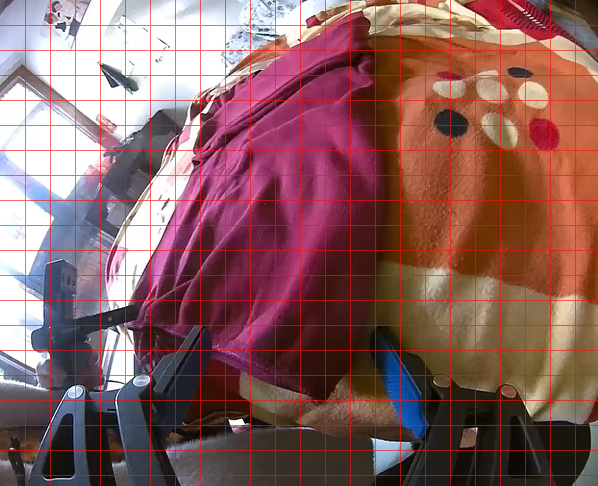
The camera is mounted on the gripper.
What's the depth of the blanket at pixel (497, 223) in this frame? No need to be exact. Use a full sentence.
The distance from the camera to the blanket at pixel (497, 223) is 0.10 metres.
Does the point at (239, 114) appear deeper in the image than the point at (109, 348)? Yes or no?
no
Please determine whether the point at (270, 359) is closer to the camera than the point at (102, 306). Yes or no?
yes
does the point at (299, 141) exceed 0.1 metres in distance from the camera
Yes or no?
yes
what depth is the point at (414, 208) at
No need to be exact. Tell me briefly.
The depth of the point at (414, 208) is 0.13 metres.
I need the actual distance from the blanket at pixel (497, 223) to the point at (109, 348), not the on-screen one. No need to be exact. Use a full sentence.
Taking depth into account, the blanket at pixel (497, 223) and the point at (109, 348) are 2.80 metres apart.
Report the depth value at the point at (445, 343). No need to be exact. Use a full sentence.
The z-distance from the camera to the point at (445, 343) is 0.09 metres.
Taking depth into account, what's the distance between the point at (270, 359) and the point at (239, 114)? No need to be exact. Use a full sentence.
As the crow flies, the point at (270, 359) to the point at (239, 114) is 0.40 metres.
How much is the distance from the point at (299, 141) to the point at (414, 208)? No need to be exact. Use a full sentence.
The segment joining the point at (299, 141) and the point at (414, 208) has a length of 0.13 metres.
